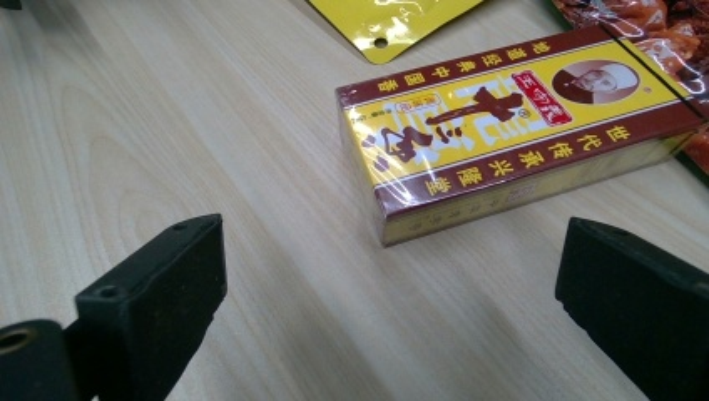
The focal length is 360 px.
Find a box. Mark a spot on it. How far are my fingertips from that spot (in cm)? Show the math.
Where the fingertips would meet: pixel (382, 221), depth ≈ 11.2 cm
Box: pixel (509, 126), depth ≈ 12.4 cm
Ahead = object depth − fingertip depth = 12.4 − 11.2 = 1.2 cm
Right of the fingertips ≈ 4.4 cm
Down from the fingertips ≈ -3.2 cm
Straight-line distance = √(ahead² + right² + down²) = √(1.2² + 4.4² + (-3.2)²) = 5.6 cm
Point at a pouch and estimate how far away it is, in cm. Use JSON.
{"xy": [393, 22], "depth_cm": 18.4}
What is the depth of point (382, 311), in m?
0.118
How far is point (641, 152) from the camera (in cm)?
12.8
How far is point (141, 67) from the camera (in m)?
0.188
